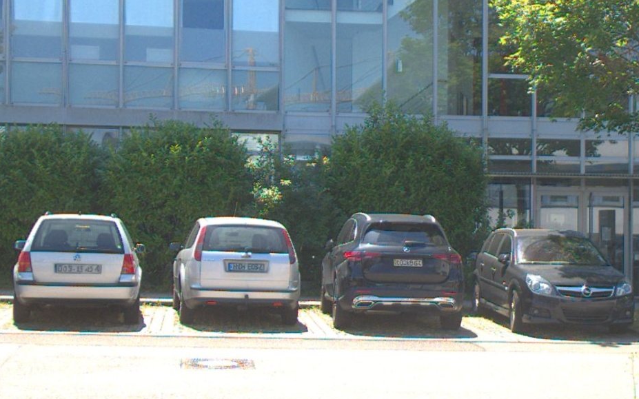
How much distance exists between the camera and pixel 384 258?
15.7 m

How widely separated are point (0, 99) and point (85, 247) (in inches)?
432

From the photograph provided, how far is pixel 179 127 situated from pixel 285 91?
4.45m

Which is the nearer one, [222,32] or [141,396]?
[141,396]

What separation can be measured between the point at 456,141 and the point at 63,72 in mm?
8974

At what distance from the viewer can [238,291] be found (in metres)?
15.7

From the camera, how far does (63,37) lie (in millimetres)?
25314

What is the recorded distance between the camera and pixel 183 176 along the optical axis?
21.3 metres

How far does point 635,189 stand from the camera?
29.7 meters

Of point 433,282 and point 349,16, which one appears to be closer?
point 433,282

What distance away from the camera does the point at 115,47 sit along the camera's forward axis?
25483 mm

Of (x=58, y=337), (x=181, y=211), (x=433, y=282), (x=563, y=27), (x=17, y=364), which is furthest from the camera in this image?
(x=181, y=211)

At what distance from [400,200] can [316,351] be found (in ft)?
28.0

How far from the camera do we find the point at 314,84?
95.2 feet

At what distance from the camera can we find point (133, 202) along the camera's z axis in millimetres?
21288

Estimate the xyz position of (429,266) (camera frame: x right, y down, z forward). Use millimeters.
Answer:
(1561, 905, 15692)

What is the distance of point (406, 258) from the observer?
51.2ft

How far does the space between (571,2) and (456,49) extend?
419 inches

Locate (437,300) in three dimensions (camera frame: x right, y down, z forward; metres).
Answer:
(1.67, 1.37, 15.69)

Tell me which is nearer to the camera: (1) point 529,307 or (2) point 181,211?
(1) point 529,307

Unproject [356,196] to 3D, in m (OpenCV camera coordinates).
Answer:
(0.74, -0.05, 21.90)

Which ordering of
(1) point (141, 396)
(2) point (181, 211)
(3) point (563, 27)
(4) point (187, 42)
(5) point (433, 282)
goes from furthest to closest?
(4) point (187, 42) → (2) point (181, 211) → (3) point (563, 27) → (5) point (433, 282) → (1) point (141, 396)

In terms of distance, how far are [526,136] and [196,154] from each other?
8783mm
